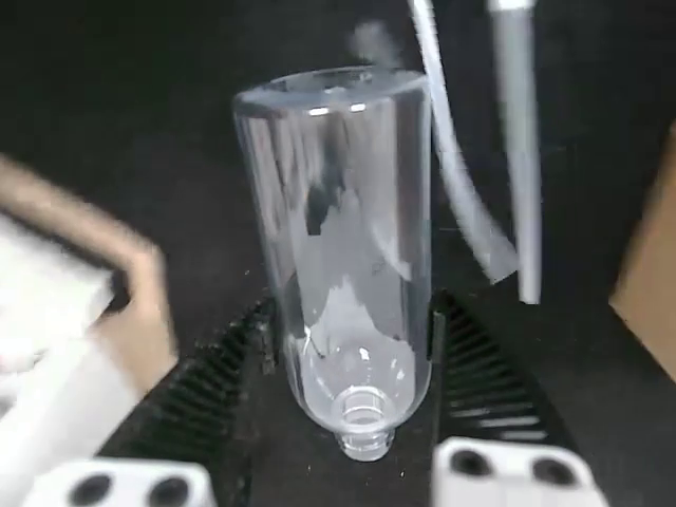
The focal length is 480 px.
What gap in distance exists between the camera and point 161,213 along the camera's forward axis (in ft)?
0.430

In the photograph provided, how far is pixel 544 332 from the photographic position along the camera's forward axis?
0.508 feet

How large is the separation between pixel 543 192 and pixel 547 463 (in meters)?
0.078

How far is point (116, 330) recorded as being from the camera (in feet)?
0.510

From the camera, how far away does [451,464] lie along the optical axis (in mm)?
77

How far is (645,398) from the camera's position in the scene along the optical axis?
17.1 centimetres

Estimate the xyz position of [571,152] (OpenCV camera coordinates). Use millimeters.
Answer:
(63, -26, 126)

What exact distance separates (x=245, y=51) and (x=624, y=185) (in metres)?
0.106

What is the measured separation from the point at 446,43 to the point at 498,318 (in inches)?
3.31

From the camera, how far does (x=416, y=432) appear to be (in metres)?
0.177

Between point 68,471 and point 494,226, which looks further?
point 494,226

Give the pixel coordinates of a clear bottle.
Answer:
(338, 231)

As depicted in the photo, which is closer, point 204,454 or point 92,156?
point 204,454

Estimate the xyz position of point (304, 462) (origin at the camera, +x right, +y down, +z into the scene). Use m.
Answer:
(-0.010, 0.082, 0.187)

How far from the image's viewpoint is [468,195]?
0.431ft

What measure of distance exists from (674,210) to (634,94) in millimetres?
32

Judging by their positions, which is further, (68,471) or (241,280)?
(241,280)

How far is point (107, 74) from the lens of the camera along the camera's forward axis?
0.115 metres
